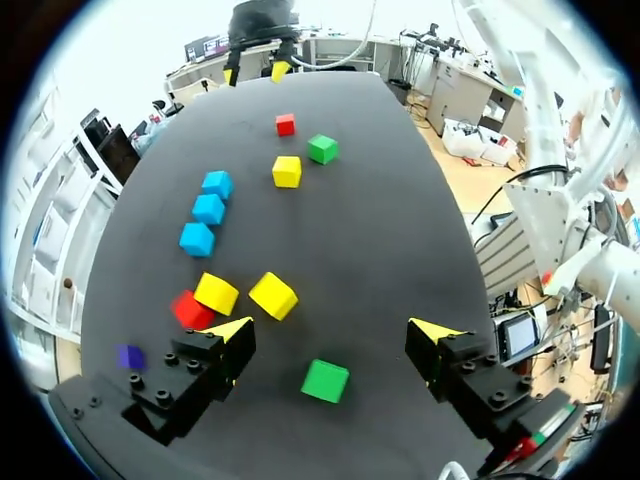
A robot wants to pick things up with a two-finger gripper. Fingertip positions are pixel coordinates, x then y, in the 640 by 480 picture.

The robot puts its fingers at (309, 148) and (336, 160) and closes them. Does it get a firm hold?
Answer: Yes

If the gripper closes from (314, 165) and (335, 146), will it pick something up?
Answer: Yes

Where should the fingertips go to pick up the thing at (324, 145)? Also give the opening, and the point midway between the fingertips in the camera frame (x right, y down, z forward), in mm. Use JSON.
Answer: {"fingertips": [[315, 168], [338, 144]], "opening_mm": 69, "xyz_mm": [-3, -134, 298]}

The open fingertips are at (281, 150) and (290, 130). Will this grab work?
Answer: No

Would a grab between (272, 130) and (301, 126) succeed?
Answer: Yes

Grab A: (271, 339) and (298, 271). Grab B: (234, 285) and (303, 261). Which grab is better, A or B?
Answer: A

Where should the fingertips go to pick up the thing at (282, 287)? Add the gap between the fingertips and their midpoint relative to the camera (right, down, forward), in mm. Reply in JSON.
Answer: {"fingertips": [[241, 311], [312, 283]], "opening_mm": 78, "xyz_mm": [-53, 53, 199]}

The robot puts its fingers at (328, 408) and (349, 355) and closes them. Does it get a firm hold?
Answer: Yes

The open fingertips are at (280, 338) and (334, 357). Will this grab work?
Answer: No

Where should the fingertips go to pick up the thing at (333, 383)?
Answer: [[298, 368], [353, 386]]

